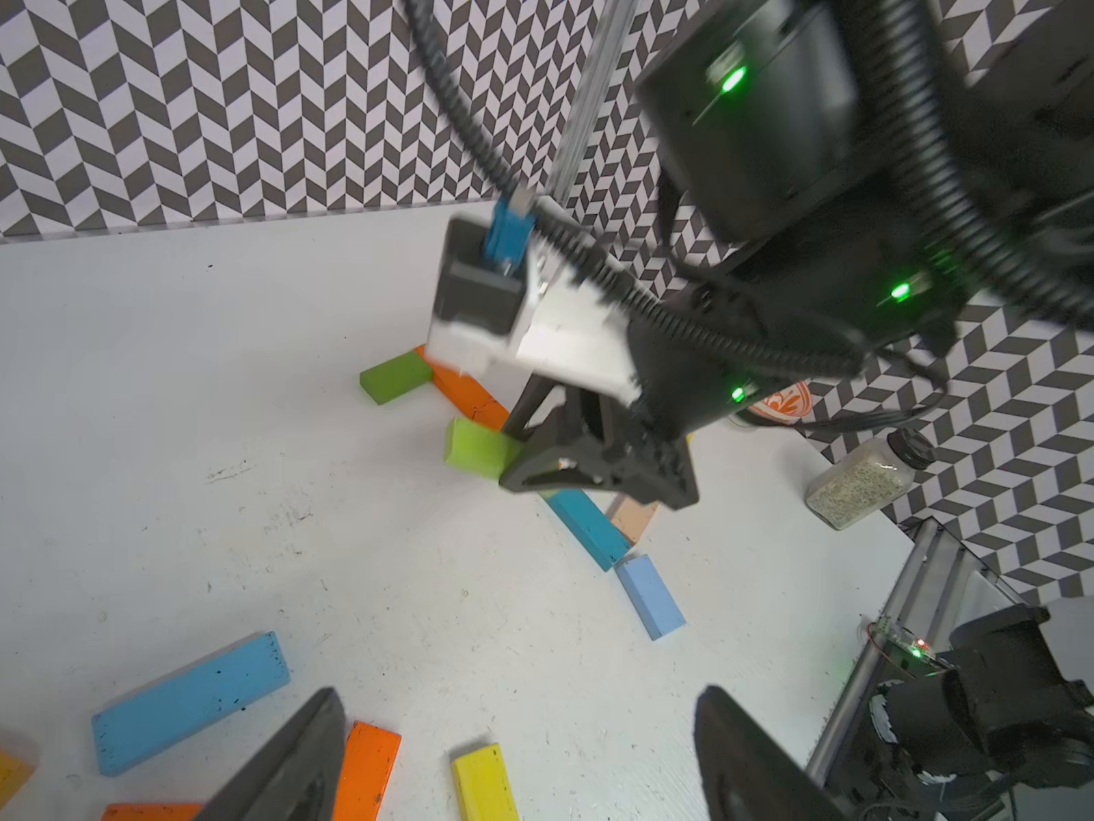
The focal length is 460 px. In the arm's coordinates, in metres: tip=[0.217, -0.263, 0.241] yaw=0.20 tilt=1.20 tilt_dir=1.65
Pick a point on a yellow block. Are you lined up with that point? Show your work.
Yellow block: pixel (481, 767)
Going straight down, the gripper lands at: (385, 802)
Offset right in the picture ≈ 0.052 m
Offset up in the picture ≈ 0.016 m
Picture right, in the arm's axes = (cos(yaw), sin(yaw)) = (cos(0.20), sin(0.20)) = (0.980, 0.199)
Picture up, in the arm's axes = (-sin(yaw), cos(yaw)) = (-0.199, 0.980)
Move = offset right * picture right + offset up * picture up = 0.052 * (0.980, 0.199) + 0.016 * (-0.199, 0.980) = (0.048, 0.026) m
New position = tip + move = (0.217, -0.263) + (0.048, 0.026) = (0.265, -0.237) m
Length of the move = sqrt(0.048^2 + 0.026^2) = 0.055 m
Lined up (within 0.02 m)? 0.055 >= 0.02, so no
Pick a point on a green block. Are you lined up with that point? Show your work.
Green block: pixel (394, 378)
Going straight down, the gripper lands at: (385, 802)
Offset right in the picture ≈ -0.038 m
Offset up in the picture ≈ 0.294 m
Picture right, in the arm's axes = (cos(yaw), sin(yaw)) = (cos(0.20), sin(0.20)) = (0.980, 0.199)
Picture up, in the arm's axes = (-sin(yaw), cos(yaw)) = (-0.199, 0.980)
Move = offset right * picture right + offset up * picture up = -0.038 * (0.980, 0.199) + 0.294 * (-0.199, 0.980) = (-0.096, 0.281) m
New position = tip + move = (0.217, -0.263) + (-0.096, 0.281) = (0.121, 0.018) m
Length of the move = sqrt((-0.096)^2 + 0.281^2) = 0.297 m
Lined up (within 0.02 m)? 0.297 >= 0.02, so no
